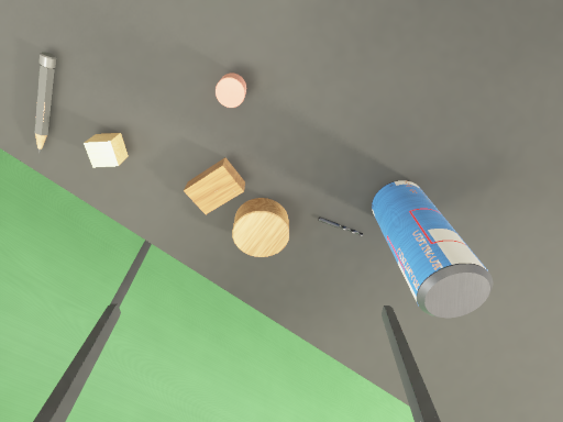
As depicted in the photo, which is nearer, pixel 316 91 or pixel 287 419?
pixel 316 91

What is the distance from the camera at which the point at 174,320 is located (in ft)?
1.98

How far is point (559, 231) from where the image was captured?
37.1cm

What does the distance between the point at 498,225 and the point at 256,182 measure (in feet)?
0.90

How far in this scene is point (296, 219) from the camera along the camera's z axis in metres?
0.35

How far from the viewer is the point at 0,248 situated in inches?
18.30

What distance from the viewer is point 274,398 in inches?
25.89

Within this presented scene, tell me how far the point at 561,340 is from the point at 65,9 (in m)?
0.70

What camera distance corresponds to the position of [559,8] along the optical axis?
0.26m

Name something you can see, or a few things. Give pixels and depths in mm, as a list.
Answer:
- block (214, 186): 308 mm
- cylinder (231, 90): 262 mm
- can (430, 252): 238 mm
- pencil (44, 97): 272 mm

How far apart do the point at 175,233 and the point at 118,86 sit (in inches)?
6.13

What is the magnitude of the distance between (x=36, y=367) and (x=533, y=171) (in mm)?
611

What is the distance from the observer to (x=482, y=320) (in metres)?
0.45

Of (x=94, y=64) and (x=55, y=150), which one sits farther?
(x=55, y=150)

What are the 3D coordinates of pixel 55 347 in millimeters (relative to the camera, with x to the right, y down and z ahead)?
(-301, 182, 436)

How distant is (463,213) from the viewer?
0.35 meters

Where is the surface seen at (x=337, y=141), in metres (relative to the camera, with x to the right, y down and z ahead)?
(0.052, -0.066, 0.309)
